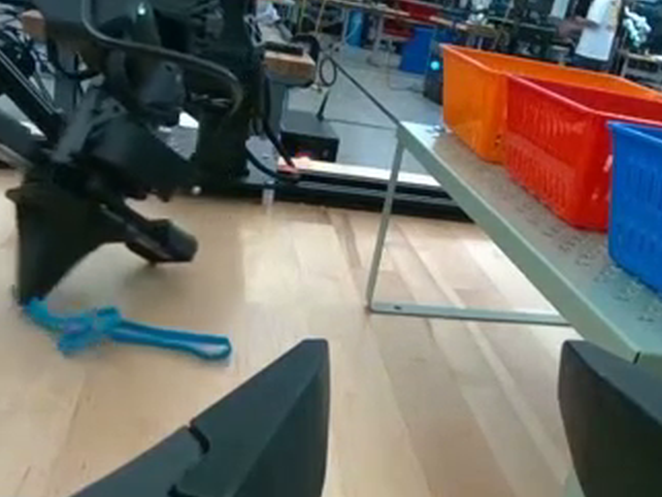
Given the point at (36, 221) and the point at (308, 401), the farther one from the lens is the point at (36, 221).
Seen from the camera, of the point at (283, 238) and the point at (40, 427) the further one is the point at (283, 238).
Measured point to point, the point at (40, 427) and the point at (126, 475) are 337 millimeters apart.
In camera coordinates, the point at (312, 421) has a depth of 90 millimeters.
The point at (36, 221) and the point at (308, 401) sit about 425 millimeters from each other.
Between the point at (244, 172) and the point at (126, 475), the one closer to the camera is the point at (126, 475).
